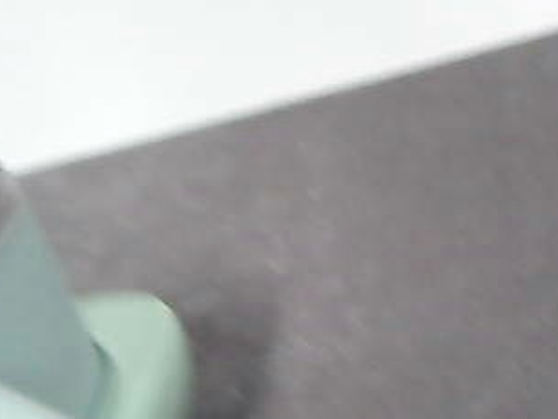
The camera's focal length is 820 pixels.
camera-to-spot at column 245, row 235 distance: 53 cm.
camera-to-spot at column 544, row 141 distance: 52 cm.
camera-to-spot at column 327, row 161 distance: 60 cm.
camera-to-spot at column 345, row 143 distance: 62 cm.
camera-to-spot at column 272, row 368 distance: 40 cm.
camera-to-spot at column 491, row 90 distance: 62 cm.
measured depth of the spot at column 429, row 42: 70 cm.
